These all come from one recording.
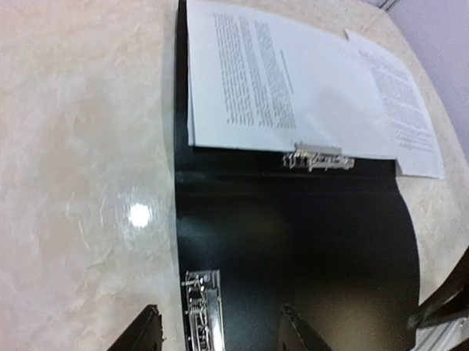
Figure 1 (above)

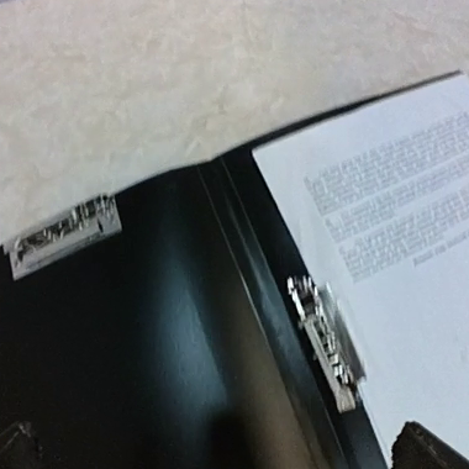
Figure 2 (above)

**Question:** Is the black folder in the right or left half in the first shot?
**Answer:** Right

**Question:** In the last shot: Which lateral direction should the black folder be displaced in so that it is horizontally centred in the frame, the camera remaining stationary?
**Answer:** Right

